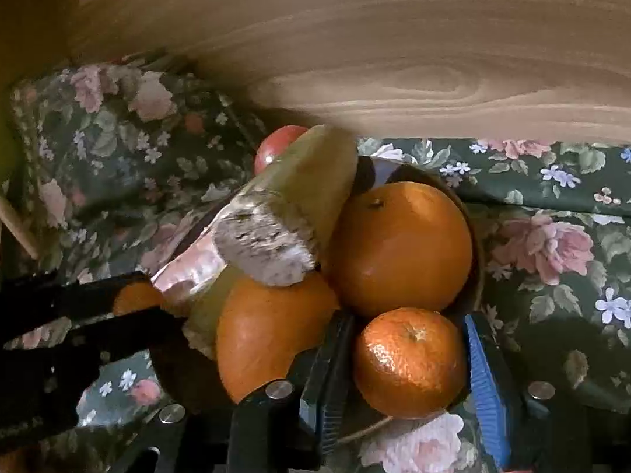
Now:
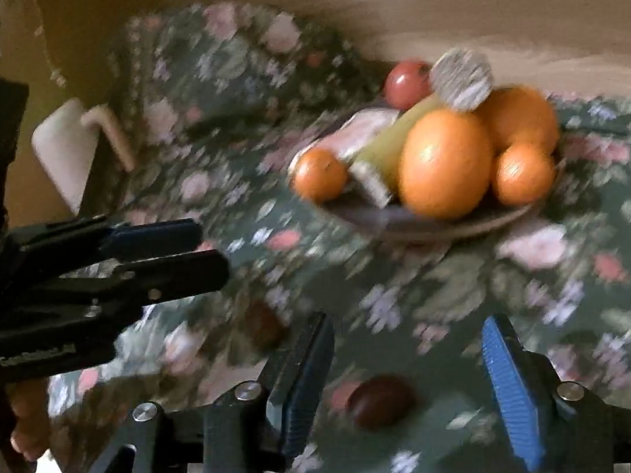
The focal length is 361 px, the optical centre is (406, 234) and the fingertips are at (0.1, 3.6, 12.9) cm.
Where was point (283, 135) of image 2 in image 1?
[160, 227]
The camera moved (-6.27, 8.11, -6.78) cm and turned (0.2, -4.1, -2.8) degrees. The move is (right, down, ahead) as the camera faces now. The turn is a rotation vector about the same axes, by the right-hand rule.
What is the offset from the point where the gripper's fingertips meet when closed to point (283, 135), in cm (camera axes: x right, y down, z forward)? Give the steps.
Same point in image 1: (160, 227)
Lens distortion: too large to triangulate
Estimated depth ≈ 32.5 cm
Right of the camera ≈ -11.9 cm
Down from the camera ≈ -9.5 cm
Offset = (right, down, depth) − fingertips = (-11.9, -9.5, 32.5) − (0.1, 3.6, 12.9) = (-12.0, -13.1, 19.6) cm
Between the fingers? no
